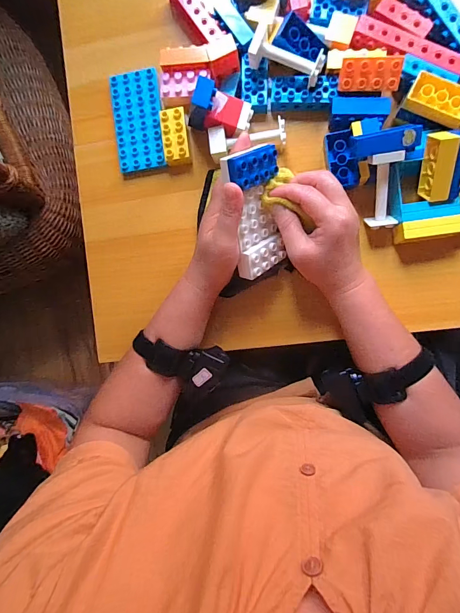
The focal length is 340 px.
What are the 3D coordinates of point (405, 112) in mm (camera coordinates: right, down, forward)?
(201, -222, 392)

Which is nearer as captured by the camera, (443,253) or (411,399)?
(411,399)

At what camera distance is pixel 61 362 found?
40.46 inches

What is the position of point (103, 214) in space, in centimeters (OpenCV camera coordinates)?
(-17.3, -12.5, 46.6)

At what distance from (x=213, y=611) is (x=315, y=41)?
0.531m

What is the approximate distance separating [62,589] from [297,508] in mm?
164

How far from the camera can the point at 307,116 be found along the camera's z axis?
437 millimetres

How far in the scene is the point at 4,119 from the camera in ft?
2.047

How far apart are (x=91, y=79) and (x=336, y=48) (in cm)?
31.7

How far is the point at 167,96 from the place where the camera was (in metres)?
0.435

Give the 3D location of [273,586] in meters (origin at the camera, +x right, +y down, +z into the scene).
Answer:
(0.028, 0.176, 0.215)

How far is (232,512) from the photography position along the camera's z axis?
0.772ft

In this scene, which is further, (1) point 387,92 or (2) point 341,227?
(1) point 387,92

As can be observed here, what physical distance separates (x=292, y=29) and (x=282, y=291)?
300mm

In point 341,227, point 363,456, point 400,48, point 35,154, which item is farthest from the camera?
point 35,154

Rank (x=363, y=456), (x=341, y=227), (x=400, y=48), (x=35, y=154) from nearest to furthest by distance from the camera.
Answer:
(x=363, y=456), (x=341, y=227), (x=400, y=48), (x=35, y=154)

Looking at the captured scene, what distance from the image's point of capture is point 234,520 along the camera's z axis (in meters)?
0.231

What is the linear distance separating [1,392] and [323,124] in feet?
2.975

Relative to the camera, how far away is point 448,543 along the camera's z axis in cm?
21.8

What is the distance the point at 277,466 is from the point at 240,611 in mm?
110

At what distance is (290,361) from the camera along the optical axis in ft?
1.669

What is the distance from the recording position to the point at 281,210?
363 millimetres

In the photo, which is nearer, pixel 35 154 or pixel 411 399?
pixel 411 399
